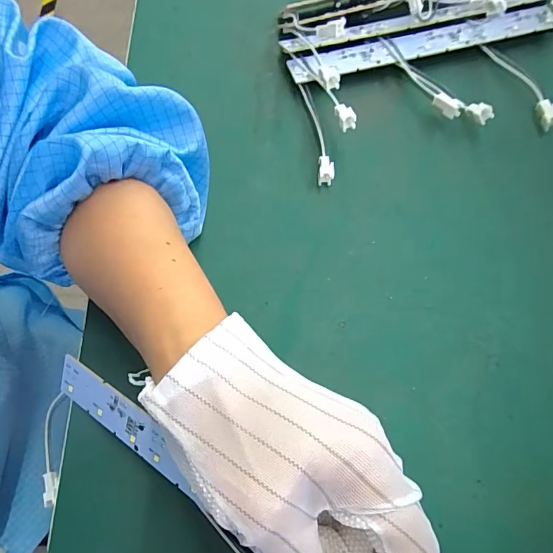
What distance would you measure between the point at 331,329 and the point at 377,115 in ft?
0.537

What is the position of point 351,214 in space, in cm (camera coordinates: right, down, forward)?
(4.5, -3.6, 28.8)

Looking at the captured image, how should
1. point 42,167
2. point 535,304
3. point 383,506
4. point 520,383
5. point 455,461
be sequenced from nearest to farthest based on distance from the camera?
point 383,506
point 42,167
point 455,461
point 520,383
point 535,304

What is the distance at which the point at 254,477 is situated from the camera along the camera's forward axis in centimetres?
13.0

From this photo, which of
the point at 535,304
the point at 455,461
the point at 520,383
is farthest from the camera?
the point at 535,304

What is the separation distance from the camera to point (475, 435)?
0.746 feet

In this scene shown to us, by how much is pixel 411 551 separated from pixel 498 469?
0.340 ft

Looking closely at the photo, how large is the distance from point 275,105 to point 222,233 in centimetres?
11.0

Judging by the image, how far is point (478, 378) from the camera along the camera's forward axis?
24.2 centimetres

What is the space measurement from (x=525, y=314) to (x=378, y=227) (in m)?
0.097

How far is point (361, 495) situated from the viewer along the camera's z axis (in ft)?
0.458

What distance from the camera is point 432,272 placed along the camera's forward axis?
26.9 centimetres

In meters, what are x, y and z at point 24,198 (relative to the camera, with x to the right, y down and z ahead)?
(-0.116, -0.035, 0.187)

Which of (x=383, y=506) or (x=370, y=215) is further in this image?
(x=370, y=215)

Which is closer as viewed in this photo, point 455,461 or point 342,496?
point 342,496

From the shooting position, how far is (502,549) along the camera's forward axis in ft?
0.659

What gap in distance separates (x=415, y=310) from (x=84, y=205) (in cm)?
18.9

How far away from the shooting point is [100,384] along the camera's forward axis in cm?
20.2

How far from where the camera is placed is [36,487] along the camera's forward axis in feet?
0.987

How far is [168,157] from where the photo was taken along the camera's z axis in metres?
0.216

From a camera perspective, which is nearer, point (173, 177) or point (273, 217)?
point (173, 177)

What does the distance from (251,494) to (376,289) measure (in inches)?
6.34

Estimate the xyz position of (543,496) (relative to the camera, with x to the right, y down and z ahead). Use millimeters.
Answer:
(131, 111, 216)
